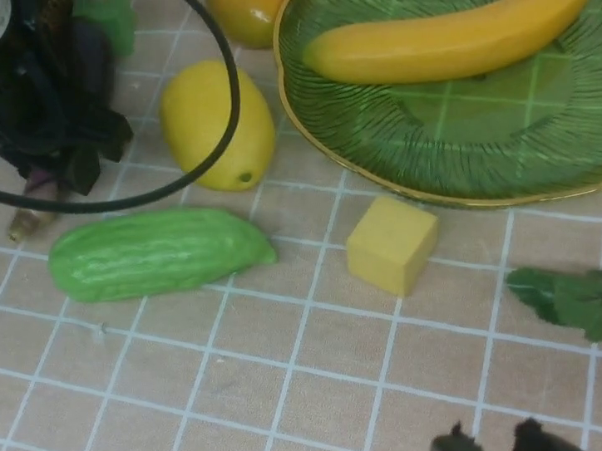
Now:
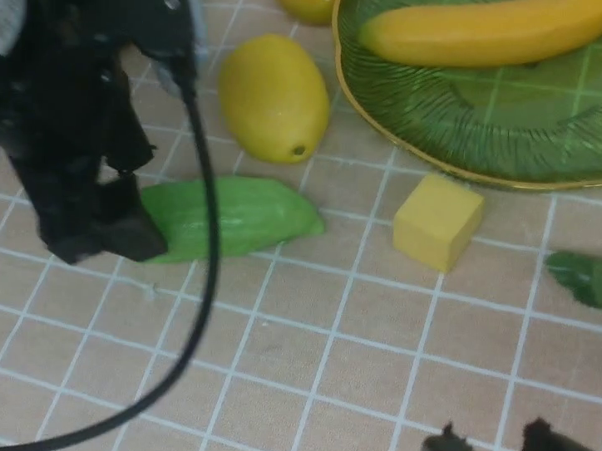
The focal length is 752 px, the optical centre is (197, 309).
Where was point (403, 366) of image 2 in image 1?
[366, 398]
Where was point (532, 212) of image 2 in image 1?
[489, 229]
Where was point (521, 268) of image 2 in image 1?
[481, 288]
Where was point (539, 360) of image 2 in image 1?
[505, 383]
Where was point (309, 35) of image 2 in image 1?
[251, 58]
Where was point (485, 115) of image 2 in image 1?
[435, 131]
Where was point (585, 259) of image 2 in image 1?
[547, 275]
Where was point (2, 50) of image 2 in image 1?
moved
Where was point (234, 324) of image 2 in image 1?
[187, 362]
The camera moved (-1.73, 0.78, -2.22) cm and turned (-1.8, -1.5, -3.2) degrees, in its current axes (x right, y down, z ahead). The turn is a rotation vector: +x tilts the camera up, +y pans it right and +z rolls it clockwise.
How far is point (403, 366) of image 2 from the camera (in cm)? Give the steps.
In image 1: (366, 398)
Lens distortion: small
Without the rotation = (366, 398) rotated by (1.8, 1.5, 3.2) degrees = (382, 384)
Parallax in x = 382 - 403 = -21 px
Pixels from centre = 382 - 197 = 185 px
Depth = (focal length * move right - pixels from centre * move ahead) / parallax = (752 * (-1.73) - 185 * (-2.22)) / (-21) = (-1300.96 - (-410.7)) / (-21) = -890.26 / (-21) = 42.4 cm
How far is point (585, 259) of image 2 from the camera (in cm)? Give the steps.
In image 1: (547, 275)
Lens distortion: small
Without the rotation = (547, 275) rotated by (1.8, 1.5, 3.2) degrees = (574, 271)
Parallax in y = 271 - 259 = 12 px
Pixels from centre = 271 - 309 = -38 px
Depth = (focal length * move down - pixels from centre * move ahead) / parallax = (752 * 0.78 - (-38) * (-2.22)) / 12 = (586.56 - 84.36) / 12 = 502.2 / 12 = 41.9 cm
